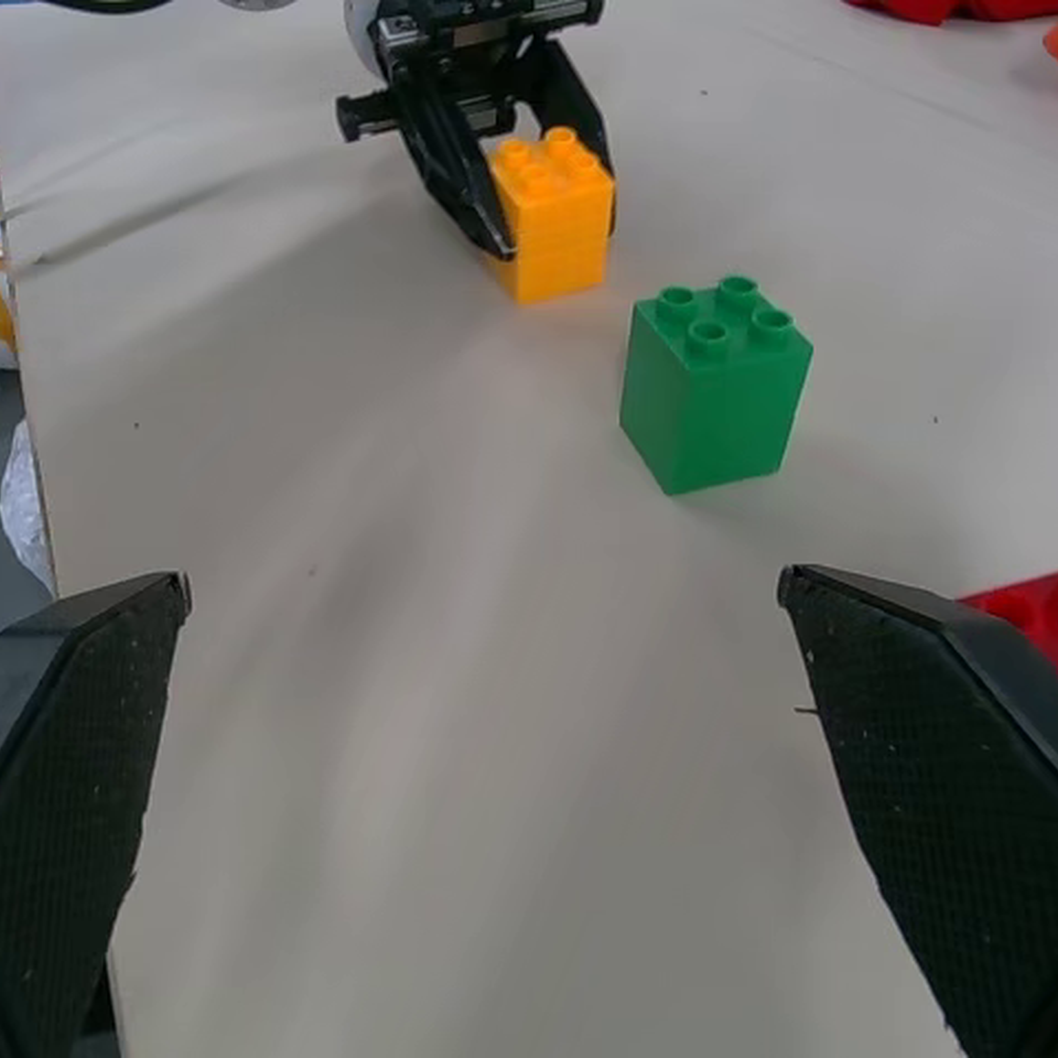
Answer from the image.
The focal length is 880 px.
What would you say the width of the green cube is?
Approximately 0.041 m.
